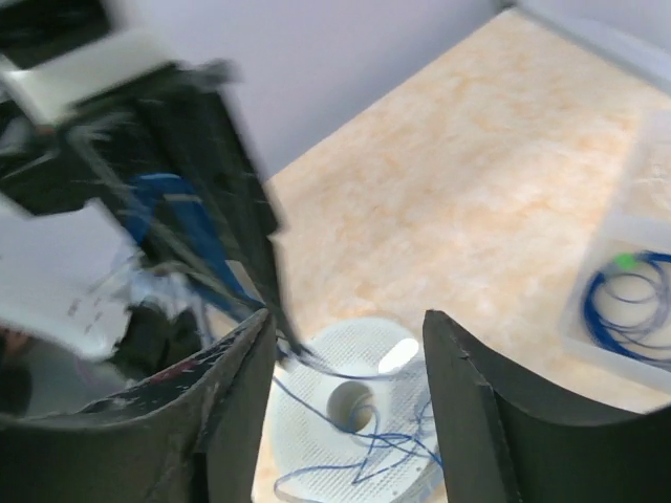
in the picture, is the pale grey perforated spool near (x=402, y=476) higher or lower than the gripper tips lower
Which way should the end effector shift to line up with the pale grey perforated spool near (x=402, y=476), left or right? right
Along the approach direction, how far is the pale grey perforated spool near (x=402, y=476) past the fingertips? 0.032 meters
